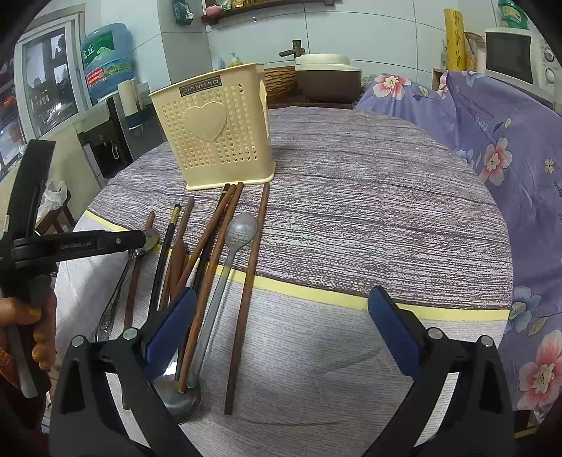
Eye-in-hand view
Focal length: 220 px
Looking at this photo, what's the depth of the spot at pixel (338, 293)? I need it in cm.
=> 15.3 cm
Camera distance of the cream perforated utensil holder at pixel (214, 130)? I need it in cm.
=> 23.2 cm
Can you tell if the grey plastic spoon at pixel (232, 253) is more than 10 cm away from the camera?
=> Yes
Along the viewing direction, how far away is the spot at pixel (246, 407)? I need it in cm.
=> 9.8 cm
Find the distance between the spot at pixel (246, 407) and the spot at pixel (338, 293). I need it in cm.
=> 10.5 cm
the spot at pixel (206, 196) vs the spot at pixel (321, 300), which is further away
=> The spot at pixel (206, 196)
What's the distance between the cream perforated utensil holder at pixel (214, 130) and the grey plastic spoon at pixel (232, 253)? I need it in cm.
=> 14.9 cm
